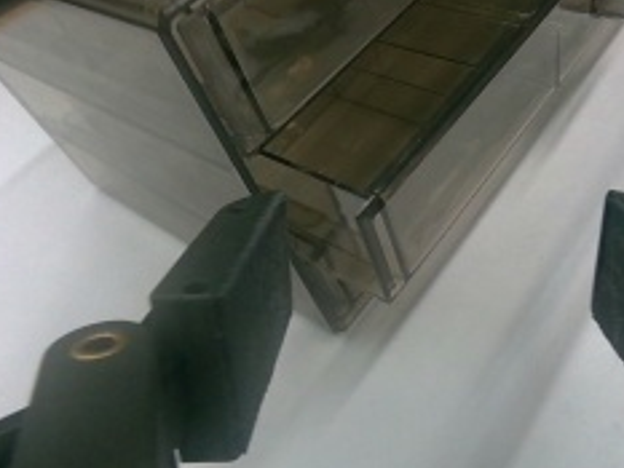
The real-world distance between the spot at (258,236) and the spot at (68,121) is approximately 12.5 cm.
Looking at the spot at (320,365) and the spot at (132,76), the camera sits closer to the spot at (132,76).
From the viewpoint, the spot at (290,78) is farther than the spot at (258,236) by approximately 2.9 cm.
